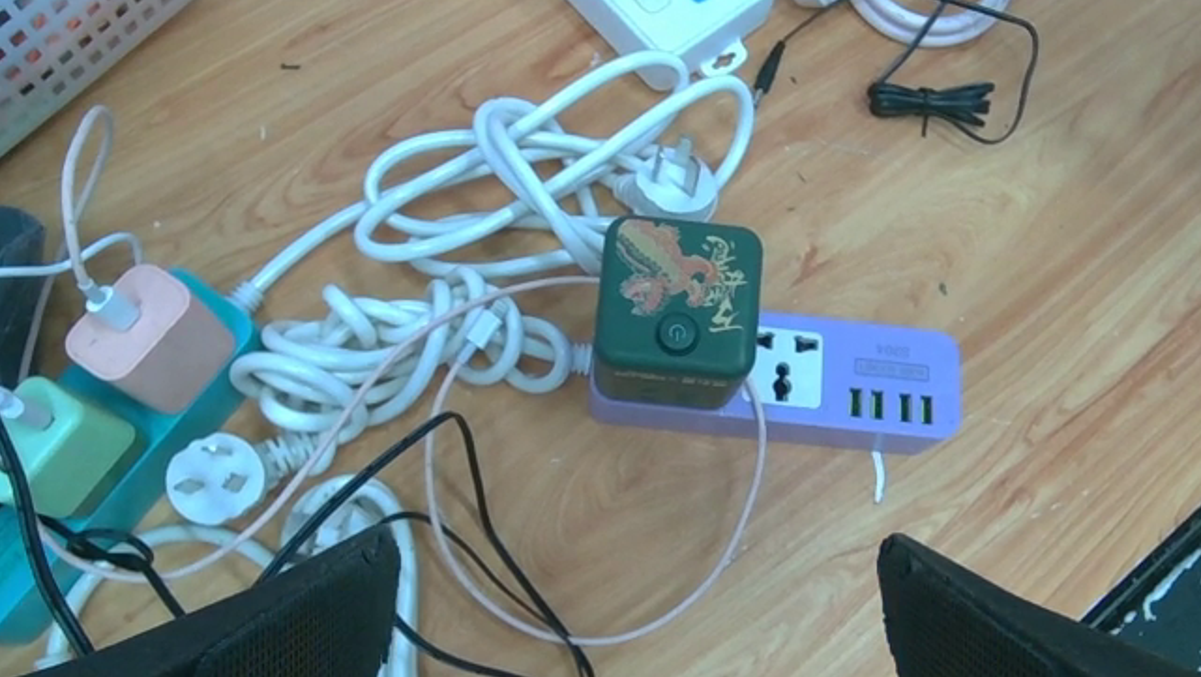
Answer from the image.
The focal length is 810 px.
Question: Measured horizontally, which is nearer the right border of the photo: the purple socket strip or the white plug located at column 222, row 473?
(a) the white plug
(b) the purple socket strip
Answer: (b) the purple socket strip

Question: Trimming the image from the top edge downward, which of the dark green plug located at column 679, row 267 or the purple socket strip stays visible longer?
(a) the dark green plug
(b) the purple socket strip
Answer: (b) the purple socket strip

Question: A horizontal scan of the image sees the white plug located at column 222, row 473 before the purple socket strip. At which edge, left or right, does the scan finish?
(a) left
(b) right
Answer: (b) right

